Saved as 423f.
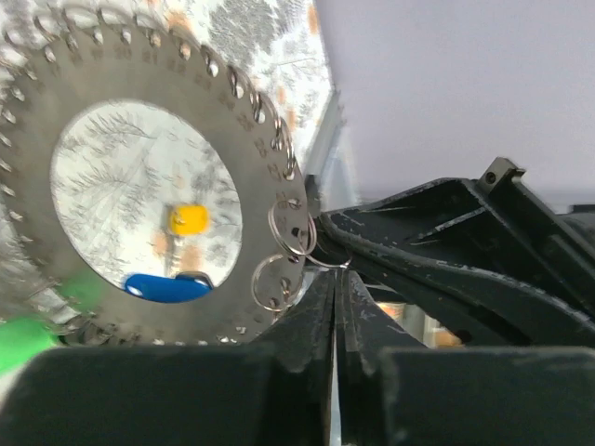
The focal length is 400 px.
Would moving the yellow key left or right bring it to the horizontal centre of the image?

Right.

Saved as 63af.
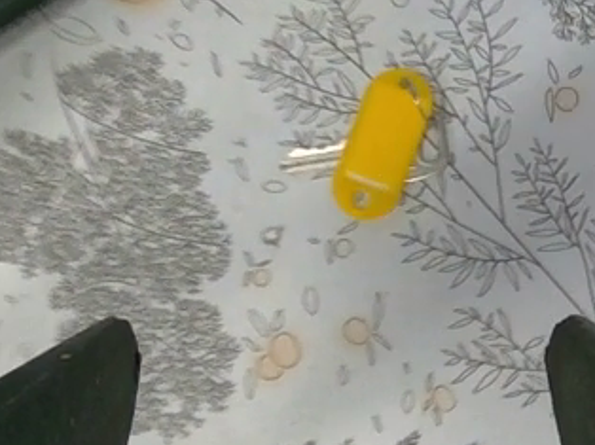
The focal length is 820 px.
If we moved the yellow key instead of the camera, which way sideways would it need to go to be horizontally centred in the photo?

Left.

